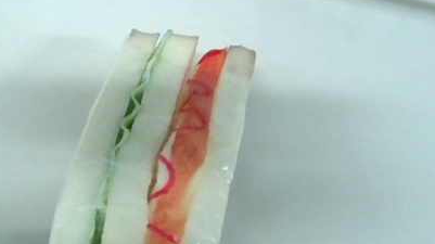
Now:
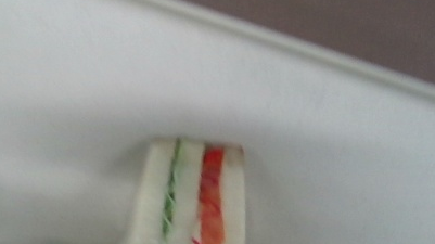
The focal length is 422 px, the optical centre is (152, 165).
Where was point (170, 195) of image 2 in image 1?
moved
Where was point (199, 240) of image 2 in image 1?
moved
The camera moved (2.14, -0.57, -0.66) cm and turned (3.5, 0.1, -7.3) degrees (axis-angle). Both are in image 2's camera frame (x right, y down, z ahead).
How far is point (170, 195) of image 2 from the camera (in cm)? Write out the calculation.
Match in image 1: it moved, so can't triangulate
Estimated depth ≈ 18.5 cm
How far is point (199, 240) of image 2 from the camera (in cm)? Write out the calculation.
Match in image 1: it moved, so can't triangulate
Estimated depth ≈ 17.7 cm
